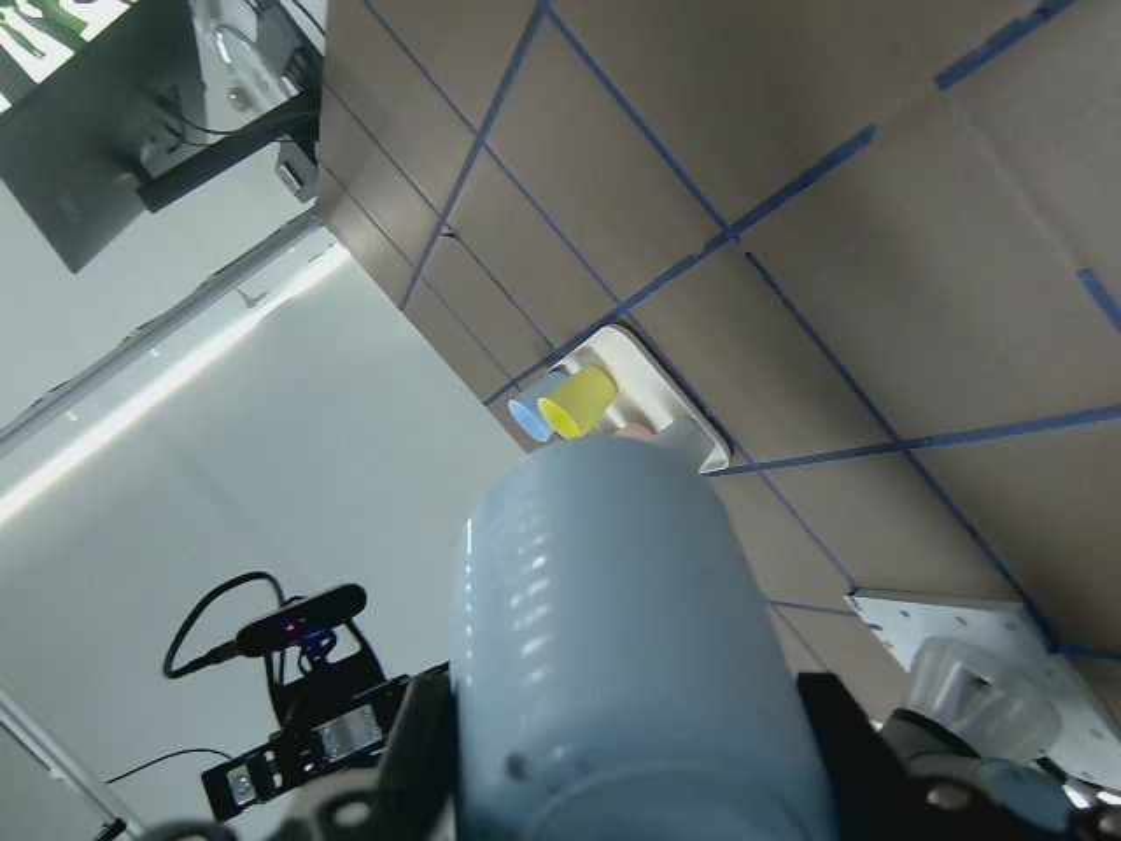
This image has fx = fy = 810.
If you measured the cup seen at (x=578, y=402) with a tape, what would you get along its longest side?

9.9 cm

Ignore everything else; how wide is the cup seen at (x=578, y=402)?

6.6 cm

